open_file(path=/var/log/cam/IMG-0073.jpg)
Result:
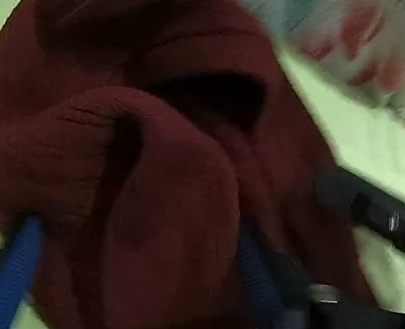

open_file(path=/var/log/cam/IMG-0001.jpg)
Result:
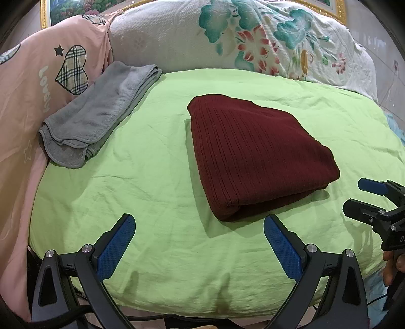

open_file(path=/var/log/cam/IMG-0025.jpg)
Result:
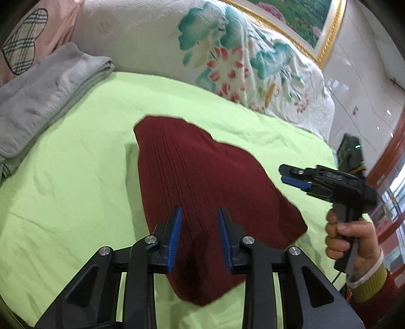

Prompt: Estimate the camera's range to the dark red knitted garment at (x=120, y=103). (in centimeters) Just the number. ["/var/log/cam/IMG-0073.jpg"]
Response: 9.7

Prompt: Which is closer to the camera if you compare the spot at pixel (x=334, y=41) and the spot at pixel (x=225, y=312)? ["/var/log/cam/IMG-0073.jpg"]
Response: spot at pixel (x=225, y=312)

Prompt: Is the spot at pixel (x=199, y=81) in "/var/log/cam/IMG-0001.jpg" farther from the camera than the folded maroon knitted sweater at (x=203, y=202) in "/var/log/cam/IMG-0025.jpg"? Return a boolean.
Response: true

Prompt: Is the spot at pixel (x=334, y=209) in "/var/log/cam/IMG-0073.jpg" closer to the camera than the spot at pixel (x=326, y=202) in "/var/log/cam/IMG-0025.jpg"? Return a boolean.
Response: true

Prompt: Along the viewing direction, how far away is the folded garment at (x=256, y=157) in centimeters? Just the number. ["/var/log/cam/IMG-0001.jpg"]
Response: 20.1

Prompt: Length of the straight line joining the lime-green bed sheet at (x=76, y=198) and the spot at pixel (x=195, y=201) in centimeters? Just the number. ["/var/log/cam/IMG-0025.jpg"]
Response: 16.2

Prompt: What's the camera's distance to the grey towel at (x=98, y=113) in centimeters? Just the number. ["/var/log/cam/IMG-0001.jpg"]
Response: 36.0

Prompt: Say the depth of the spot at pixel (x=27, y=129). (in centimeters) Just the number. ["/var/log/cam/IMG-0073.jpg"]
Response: 9.5

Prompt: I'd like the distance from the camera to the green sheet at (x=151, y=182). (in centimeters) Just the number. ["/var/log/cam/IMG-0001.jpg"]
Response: 25.8

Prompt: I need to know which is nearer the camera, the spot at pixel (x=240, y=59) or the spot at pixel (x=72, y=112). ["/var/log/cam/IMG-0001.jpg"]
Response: spot at pixel (x=72, y=112)

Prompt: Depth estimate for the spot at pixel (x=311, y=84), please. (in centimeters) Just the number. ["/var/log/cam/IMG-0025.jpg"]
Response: 60.8

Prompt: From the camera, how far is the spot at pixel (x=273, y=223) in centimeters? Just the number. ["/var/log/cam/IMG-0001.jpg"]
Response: 9.8

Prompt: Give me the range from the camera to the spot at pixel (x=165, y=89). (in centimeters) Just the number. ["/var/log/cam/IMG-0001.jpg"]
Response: 47.8

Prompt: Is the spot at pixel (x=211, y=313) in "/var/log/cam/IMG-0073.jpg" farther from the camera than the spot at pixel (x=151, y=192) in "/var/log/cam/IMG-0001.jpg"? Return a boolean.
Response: false

